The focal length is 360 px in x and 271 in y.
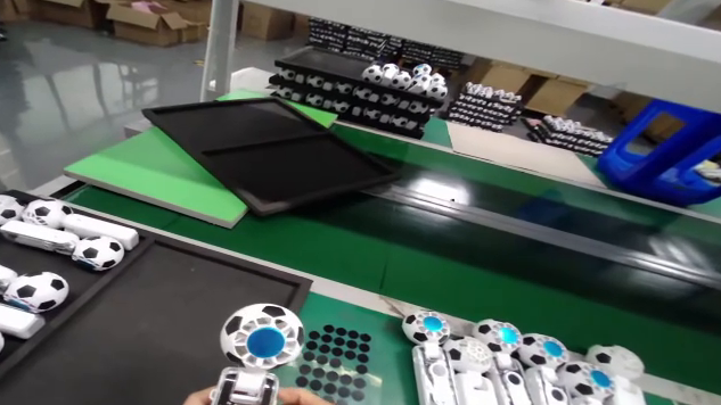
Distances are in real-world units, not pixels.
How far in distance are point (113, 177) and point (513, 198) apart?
49.33 inches

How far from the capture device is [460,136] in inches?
55.80

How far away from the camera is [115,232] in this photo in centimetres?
47.0

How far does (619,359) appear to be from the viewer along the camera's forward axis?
58.3cm

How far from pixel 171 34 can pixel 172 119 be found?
10.739 ft

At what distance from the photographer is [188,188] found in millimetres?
629

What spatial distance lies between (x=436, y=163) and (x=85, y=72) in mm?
4933

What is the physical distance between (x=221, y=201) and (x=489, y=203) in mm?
1070

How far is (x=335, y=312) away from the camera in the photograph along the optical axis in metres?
0.526

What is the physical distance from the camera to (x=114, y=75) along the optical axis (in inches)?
170.01

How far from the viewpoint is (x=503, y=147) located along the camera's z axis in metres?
1.428

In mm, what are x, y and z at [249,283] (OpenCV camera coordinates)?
(-171, 166, 515)

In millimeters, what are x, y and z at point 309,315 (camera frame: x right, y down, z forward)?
(-76, 222, 506)

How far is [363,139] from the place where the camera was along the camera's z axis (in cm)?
126.3

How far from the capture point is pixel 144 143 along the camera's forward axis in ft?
2.380

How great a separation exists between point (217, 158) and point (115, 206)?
0.237 metres

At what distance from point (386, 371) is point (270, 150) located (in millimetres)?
601

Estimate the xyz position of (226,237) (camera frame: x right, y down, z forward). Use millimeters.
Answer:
(-244, 85, 607)
